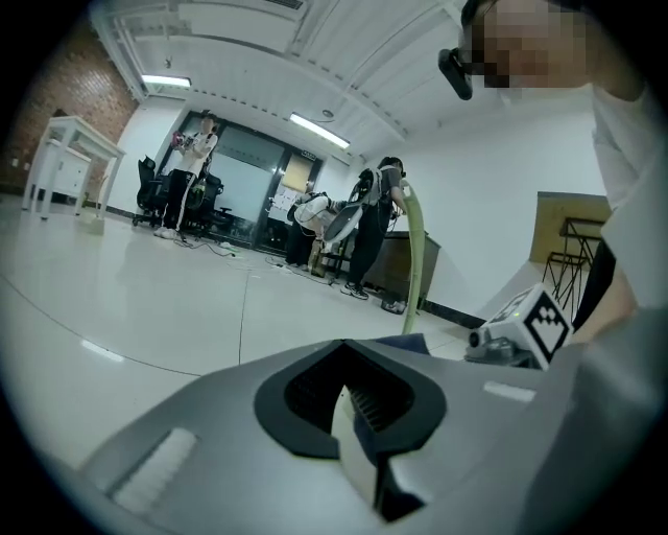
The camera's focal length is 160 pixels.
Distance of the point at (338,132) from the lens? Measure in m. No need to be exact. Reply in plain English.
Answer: The camera sees the point at (338,132) at a depth of 2.7 m.
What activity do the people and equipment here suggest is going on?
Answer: Working with handheld gripper devices
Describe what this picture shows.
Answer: A fisheye view of a bright, white-walled room with several people standing around, office chairs and tables, and a grey surface with a black gripper part up close.
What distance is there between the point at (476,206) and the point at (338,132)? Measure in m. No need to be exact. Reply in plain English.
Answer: Taking depth into account, the point at (476,206) and the point at (338,132) are 3.0 m apart.
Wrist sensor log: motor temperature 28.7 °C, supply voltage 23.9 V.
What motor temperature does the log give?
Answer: 28.7 °C
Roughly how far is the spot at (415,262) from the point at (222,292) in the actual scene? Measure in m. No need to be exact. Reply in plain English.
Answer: The actual distance between the spot at (415,262) and the point at (222,292) is close to 0.7 m.
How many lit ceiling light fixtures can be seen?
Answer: There are two lit ceiling lights.
